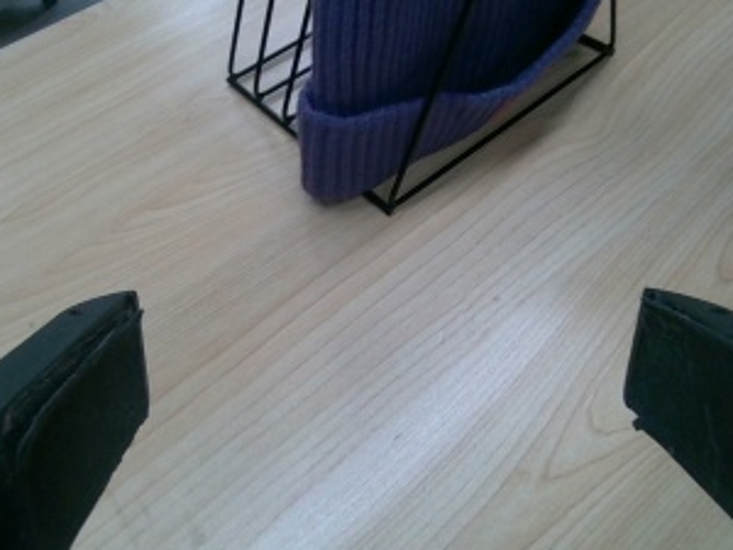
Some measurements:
Input: Depth reading at the rack at (260, 72)?
Output: 13.4 inches
Input: In this picture, how far from the camera is the beanie at (421, 62)?
Output: 9.8 inches
Input: need distance the beanie at (421, 62) to the rack at (260, 72)
Output: 5.3 inches
Input: In three-dimensional space, how far apart are pixel (673, 86) and pixel (262, 448)?
Output: 12.1 inches
Input: Estimate how far pixel (714, 204) lies from pixel (177, 311) in the physical scene.
Output: 10.7 inches
